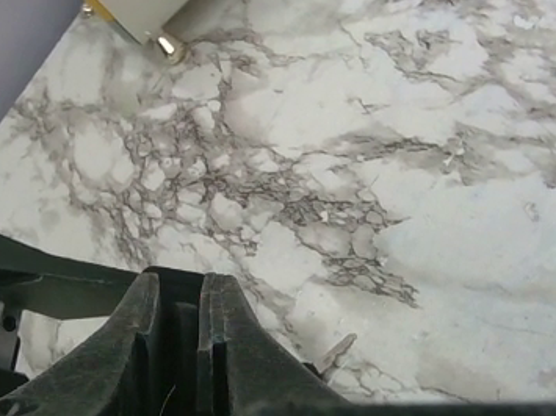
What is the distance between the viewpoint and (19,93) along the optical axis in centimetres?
73.9

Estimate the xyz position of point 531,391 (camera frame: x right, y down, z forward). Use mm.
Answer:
(126, 92, 320)

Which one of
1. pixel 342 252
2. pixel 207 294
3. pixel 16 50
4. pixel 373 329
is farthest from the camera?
pixel 16 50

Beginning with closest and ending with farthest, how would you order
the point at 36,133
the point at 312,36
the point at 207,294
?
the point at 207,294 → the point at 312,36 → the point at 36,133

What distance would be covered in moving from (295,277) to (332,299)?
32 mm

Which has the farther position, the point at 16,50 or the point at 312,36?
the point at 16,50

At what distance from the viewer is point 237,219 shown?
18.15 inches

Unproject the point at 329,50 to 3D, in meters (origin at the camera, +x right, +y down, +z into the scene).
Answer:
(0.040, -0.124, 0.492)

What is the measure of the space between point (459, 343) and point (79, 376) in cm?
29.7

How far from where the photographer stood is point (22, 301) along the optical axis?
19.8 centimetres

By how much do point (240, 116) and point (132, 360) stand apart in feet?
1.41

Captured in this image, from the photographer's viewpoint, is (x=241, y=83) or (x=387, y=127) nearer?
(x=387, y=127)

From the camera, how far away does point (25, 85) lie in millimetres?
741

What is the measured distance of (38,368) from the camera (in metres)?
0.49

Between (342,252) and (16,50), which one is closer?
(342,252)

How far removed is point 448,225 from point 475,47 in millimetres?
132

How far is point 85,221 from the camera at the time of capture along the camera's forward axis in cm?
54.5

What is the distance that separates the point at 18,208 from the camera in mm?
606

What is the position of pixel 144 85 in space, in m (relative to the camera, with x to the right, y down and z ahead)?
(-0.130, -0.120, 0.593)

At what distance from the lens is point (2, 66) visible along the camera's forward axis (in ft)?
2.34

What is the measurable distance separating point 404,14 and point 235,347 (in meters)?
0.42

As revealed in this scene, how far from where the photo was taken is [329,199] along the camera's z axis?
1.409ft

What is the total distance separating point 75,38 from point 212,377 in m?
0.69
